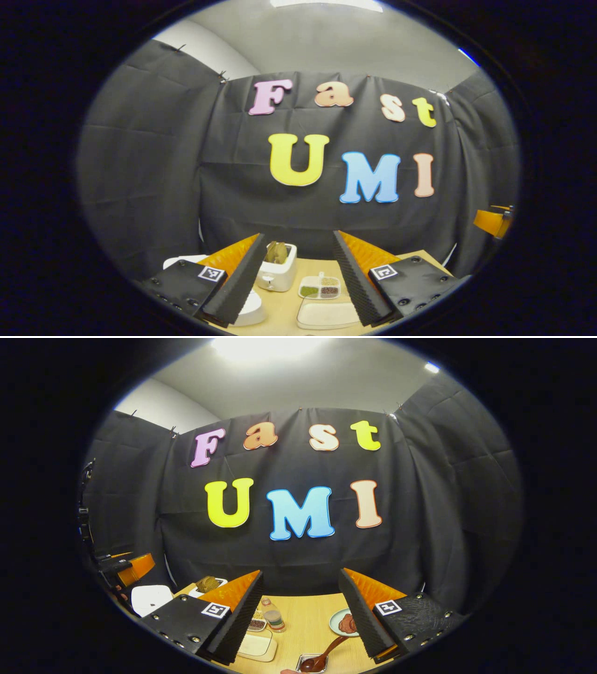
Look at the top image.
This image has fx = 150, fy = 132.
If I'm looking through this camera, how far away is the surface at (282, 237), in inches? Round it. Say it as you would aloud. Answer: thirty-two inches
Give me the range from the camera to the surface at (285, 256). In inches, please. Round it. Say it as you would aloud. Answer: twenty inches
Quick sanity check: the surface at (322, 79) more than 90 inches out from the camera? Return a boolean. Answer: false
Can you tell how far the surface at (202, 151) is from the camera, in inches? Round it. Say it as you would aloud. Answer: thirty-six inches
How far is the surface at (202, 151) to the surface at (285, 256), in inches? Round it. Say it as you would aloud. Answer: thirty-seven inches
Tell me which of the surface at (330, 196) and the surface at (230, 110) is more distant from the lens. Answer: the surface at (230, 110)
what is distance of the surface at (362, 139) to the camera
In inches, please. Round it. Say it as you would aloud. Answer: thirty-one inches
